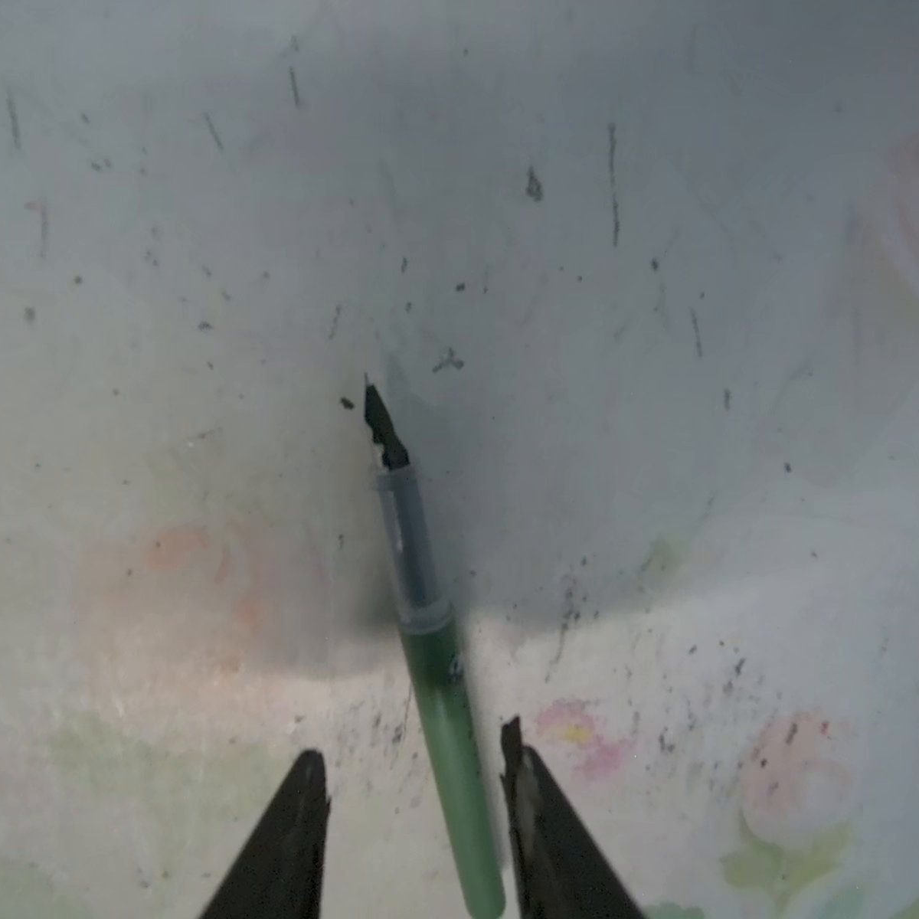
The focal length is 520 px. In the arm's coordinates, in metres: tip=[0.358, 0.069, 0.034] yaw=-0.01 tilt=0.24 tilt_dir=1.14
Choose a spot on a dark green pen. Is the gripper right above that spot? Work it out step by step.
Dark green pen: pixel (425, 610)
Where the gripper would land: (394, 698)
Error right in the picture ≈ 0.005 m
Error up in the picture ≈ 0.024 m
Picture right, in the arm's axes = (cos(yaw), sin(yaw)) = (cos(-0.01), sin(-0.01)) = (1.000, -0.010)
Picture up, in the arm's axes = (-sin(yaw), cos(yaw)) = (0.010, 1.000)
Move = error right × picture right + error up × picture up = 0.005 × (1.000, -0.010) + 0.024 × (0.010, 1.000) = (0.005, 0.024) m
New position = tip + move = (0.358, 0.069) + (0.005, 0.024) = (0.363, 0.093) m
Length of the move = √(0.005² + 0.024²) = 0.025 m
Lined up (within 0.02 m)? 0.025 ≥ 0.02, so no
